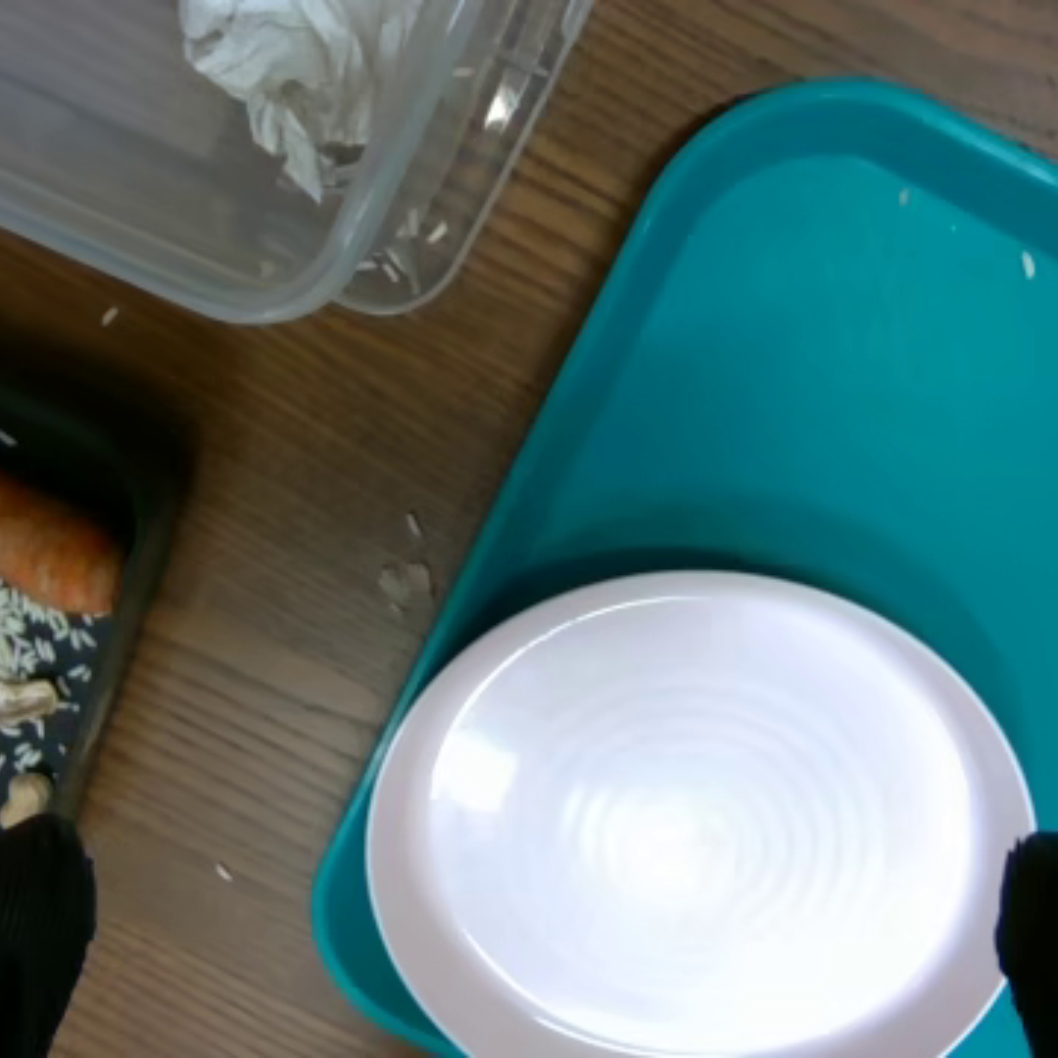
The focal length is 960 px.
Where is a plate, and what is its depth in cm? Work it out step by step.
Position in the image: (700, 809)
Edges: (371, 815), (1033, 815)
Span in the image = 1033 − 371 = 662 px
True span ≈ 18.6 cm
Distance = focal length × true span ÷ span in the image = 960 × 18.6 ÷ 662 = 27.0 cm
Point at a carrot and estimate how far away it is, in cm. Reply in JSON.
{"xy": [22, 530], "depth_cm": 24.7}
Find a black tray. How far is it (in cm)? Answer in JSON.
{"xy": [98, 454], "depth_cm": 26.0}
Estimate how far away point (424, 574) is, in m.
0.274
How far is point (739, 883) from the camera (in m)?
0.290
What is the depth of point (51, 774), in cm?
29.4
